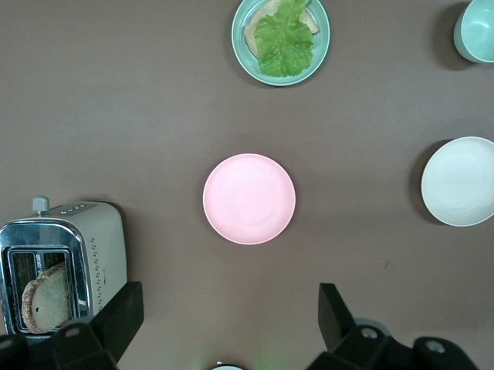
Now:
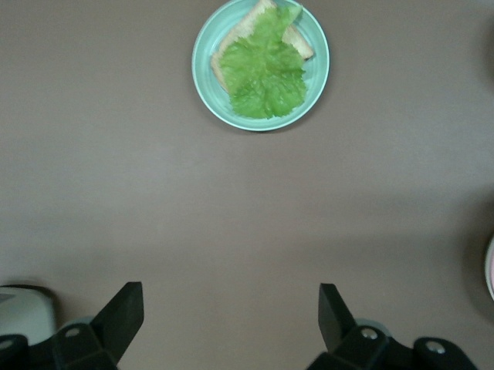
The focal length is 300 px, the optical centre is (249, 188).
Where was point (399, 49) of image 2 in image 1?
[377, 30]
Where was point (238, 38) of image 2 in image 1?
[265, 15]
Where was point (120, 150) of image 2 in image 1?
[171, 97]
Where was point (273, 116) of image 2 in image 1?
[288, 75]
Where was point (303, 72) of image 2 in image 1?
[311, 44]
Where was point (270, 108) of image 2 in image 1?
[286, 69]
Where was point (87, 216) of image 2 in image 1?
[145, 148]
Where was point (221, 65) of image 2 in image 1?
[255, 36]
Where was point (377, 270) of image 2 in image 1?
[354, 186]
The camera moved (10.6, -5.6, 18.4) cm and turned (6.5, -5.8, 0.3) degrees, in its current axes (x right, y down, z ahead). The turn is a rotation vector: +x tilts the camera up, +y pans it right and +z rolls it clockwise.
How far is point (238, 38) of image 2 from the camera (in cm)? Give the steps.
Same point in image 1: (265, 15)
Lens distortion: small
Without the rotation = (265, 15) rotated by (-6.5, 5.8, -0.3) degrees = (293, 56)
Parallax in x = 293 - 238 = 55 px
Pixels from centre = 293 - 249 = 44 px
Depth = (focal length * move right - pixels from centre * move ahead) / parallax = (300 * 10.6 - 44 * 18.4) / 55 = (3180 - 809.6) / 55 = 2370.4 / 55 = 43.1 cm
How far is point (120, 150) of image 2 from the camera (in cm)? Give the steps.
Same point in image 1: (171, 97)
Lens distortion: small
Without the rotation = (171, 97) rotated by (-6.5, 5.8, -0.3) degrees = (204, 135)
Parallax in x = 204 - 120 = 84 px
Pixels from centre = 204 - 249 = -45 px
Depth = (focal length * move right - pixels from centre * move ahead) / parallax = (300 * 10.6 - (-45) * 18.4) / 84 = (3180 - (-828)) / 84 = 4008 / 84 = 47.7 cm
